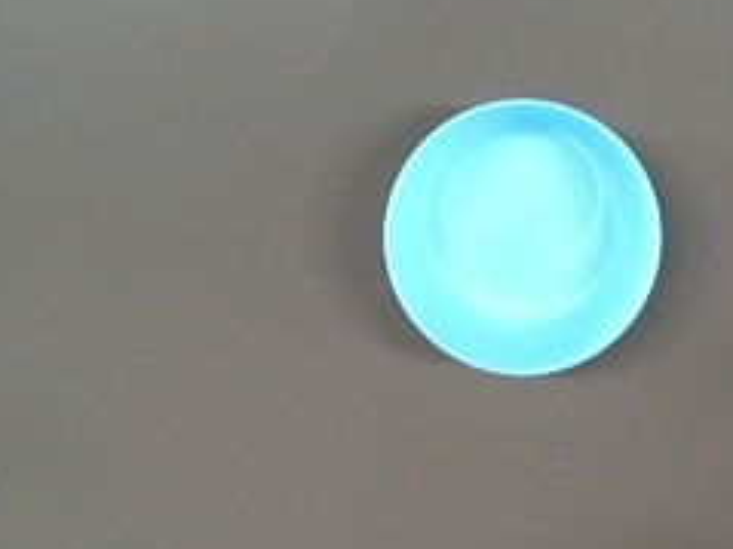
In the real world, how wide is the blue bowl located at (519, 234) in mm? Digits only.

121

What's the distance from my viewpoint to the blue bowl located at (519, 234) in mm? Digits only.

554

